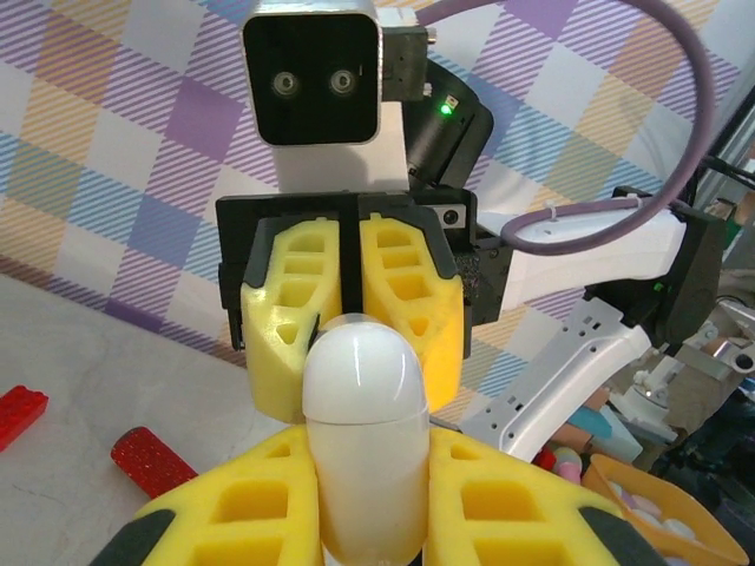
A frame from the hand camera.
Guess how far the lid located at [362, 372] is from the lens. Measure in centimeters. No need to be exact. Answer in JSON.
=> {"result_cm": 7}
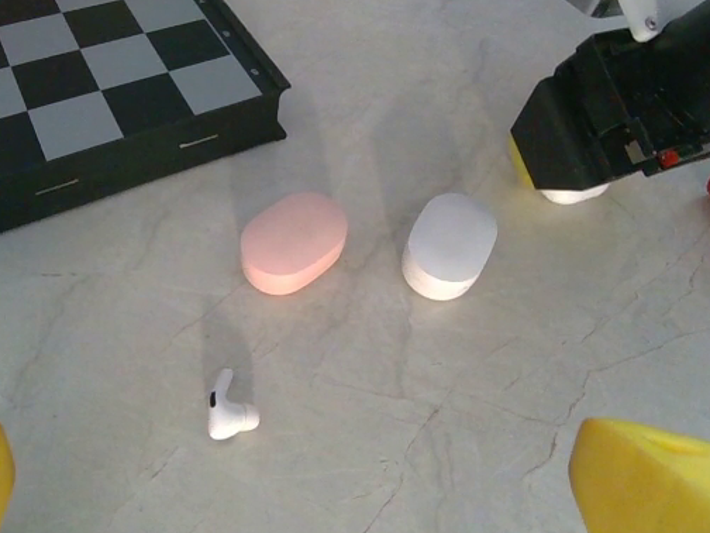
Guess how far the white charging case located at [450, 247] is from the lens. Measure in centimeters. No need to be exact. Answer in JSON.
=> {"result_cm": 28}
